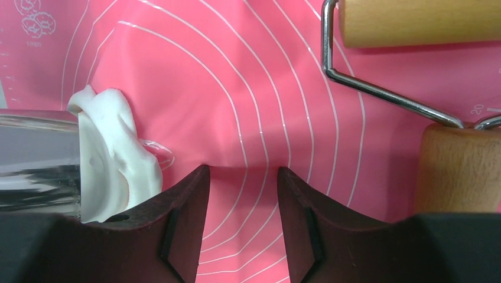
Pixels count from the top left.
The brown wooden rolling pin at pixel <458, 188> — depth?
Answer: 9.5 cm
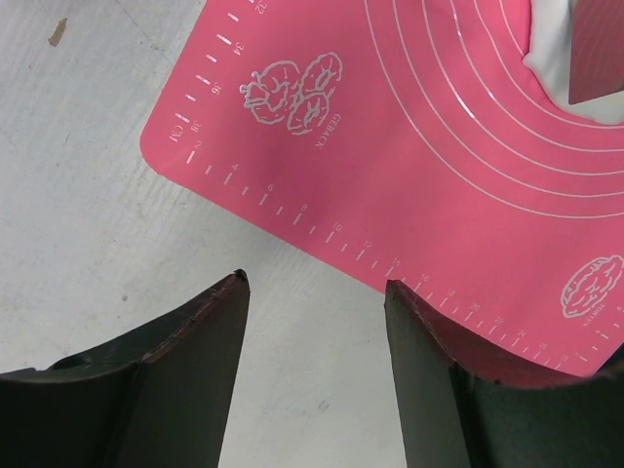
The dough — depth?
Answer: 20.6 cm
